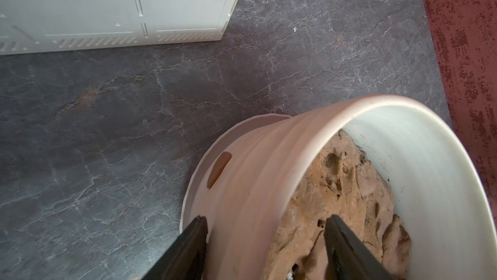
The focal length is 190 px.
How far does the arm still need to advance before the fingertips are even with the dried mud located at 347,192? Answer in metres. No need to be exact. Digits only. 0.05
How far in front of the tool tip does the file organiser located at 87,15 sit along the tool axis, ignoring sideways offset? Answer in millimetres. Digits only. 100
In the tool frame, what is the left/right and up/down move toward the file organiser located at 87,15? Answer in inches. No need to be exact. left by 5 / up by 4
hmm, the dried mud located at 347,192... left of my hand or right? right
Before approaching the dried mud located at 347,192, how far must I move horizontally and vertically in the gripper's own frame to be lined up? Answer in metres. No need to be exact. right by 0.07 / down by 0.04
